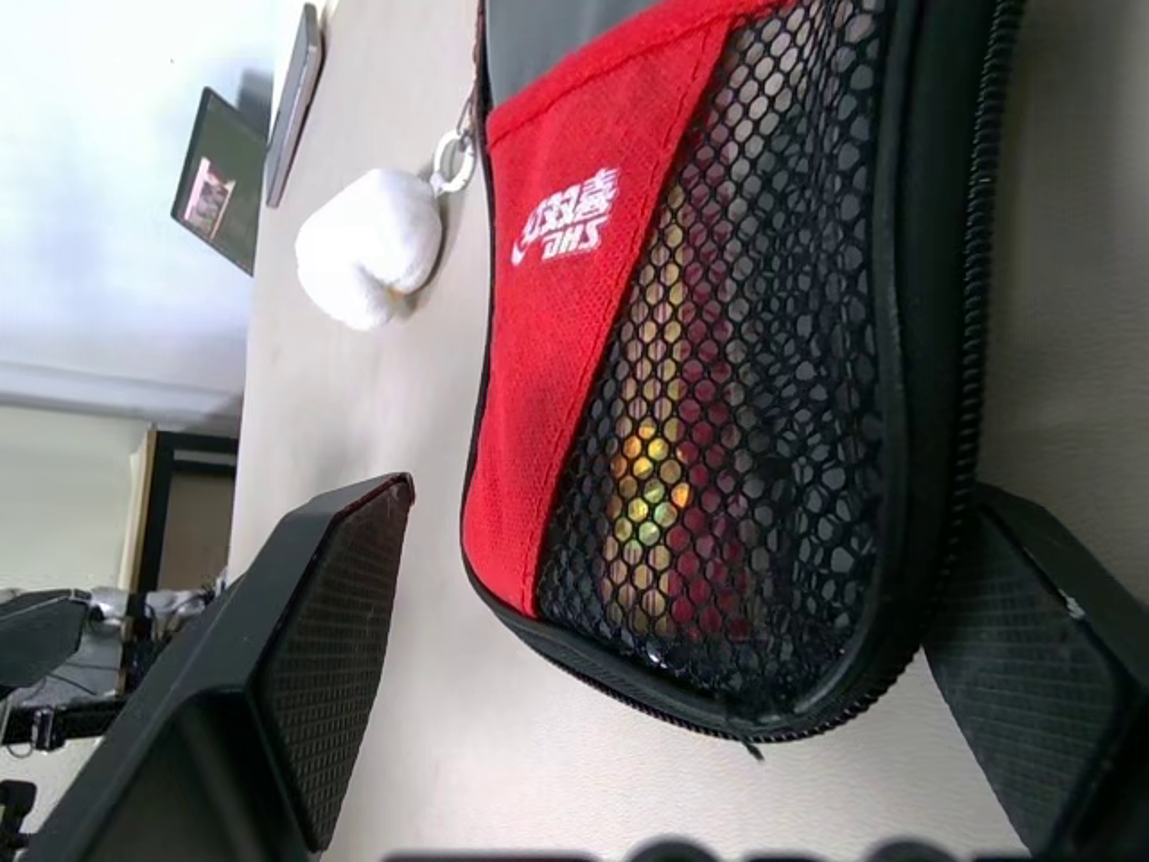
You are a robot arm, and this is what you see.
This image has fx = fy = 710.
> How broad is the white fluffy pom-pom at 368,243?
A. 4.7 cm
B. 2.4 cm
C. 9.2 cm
A
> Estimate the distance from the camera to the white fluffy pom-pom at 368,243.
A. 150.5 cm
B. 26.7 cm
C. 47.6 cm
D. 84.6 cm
B
